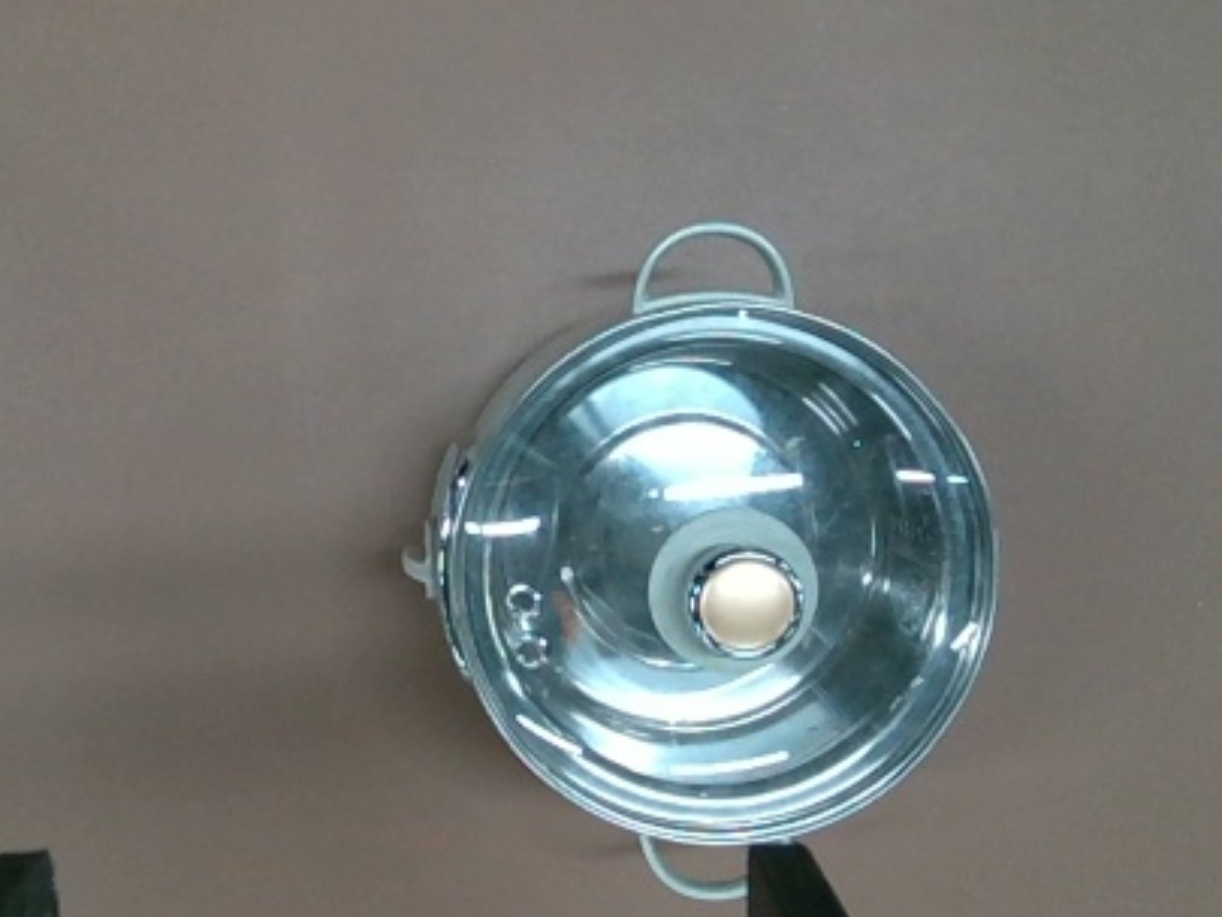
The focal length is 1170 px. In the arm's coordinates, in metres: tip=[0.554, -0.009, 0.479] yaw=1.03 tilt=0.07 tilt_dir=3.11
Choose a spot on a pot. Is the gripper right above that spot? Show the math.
Pot: pixel (719, 592)
Going straight down, the gripper lands at: (480, 530)
Error right in the image ≈ 0.098 m
Error up in the image ≈ -0.018 m
Image right, in the arm's axes = (cos(yaw), sin(yaw)) = (cos(1.03), sin(1.03)) = (0.515, 0.857)
Image up, in the arm's axes = (-sin(yaw), cos(yaw)) = (-0.857, 0.515)
Move = error right · image right + error up · image up = 0.098 · (0.515, 0.857) + (-0.018) · (-0.857, 0.515) = (0.066, 0.075) m
New position = tip + move = (0.554, -0.009) + (0.066, 0.075) = (0.620, 0.066) m
Distance to move = √(0.066² + 0.075²) = 0.100 m
Lined up (within 0.02 m)? 0.100 ≥ 0.02, so no
